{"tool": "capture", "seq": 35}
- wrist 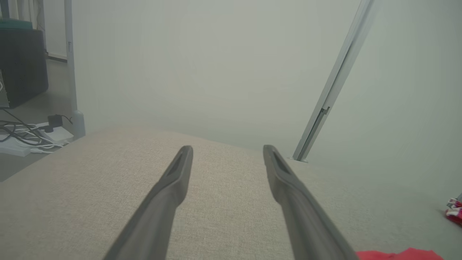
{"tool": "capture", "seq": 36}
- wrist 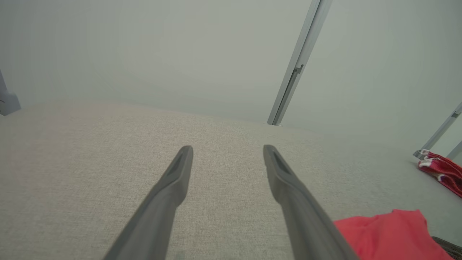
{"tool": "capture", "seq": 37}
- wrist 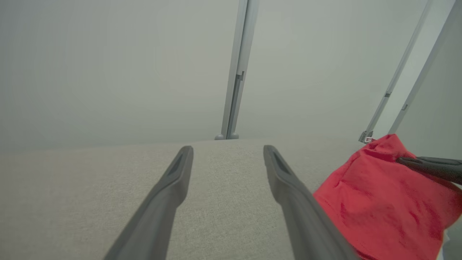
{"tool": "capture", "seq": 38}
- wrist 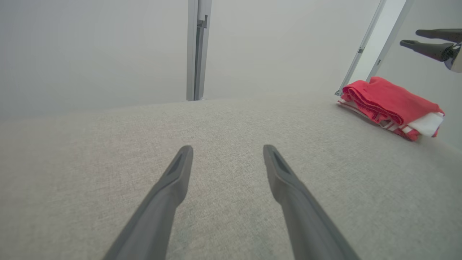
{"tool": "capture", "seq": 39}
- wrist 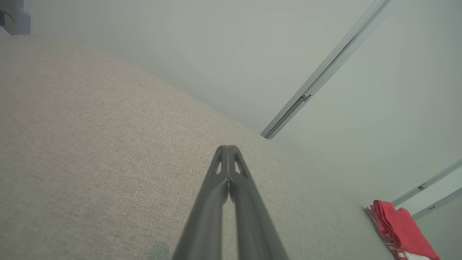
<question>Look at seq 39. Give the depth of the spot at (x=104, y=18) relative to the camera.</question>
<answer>0.573 metres.</answer>
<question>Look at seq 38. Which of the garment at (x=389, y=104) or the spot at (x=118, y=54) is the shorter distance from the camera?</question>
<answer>The garment at (x=389, y=104).</answer>
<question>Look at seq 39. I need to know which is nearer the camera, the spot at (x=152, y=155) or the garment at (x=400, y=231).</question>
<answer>The spot at (x=152, y=155).</answer>
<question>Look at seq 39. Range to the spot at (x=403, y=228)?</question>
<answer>0.425 metres.</answer>
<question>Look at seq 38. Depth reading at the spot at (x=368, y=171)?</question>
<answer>0.204 metres.</answer>
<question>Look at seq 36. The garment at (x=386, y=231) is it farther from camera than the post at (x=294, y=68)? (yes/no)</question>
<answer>No.</answer>
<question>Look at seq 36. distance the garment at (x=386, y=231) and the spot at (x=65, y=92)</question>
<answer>0.896 metres.</answer>
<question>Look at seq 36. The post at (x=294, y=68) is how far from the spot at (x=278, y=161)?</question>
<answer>0.694 metres.</answer>
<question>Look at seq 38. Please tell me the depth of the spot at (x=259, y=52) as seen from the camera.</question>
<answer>0.692 metres.</answer>
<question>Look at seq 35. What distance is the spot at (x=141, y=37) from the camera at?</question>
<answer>0.642 metres.</answer>
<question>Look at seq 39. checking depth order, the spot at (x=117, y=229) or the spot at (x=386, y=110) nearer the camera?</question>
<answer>The spot at (x=117, y=229).</answer>
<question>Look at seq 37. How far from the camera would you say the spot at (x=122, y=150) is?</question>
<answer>0.348 metres.</answer>
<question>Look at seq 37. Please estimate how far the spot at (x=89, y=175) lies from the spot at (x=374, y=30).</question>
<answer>1.165 metres.</answer>
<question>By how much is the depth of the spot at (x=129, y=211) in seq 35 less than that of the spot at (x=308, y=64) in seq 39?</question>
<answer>0.422 metres.</answer>
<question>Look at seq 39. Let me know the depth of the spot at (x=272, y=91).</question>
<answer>0.716 metres.</answer>
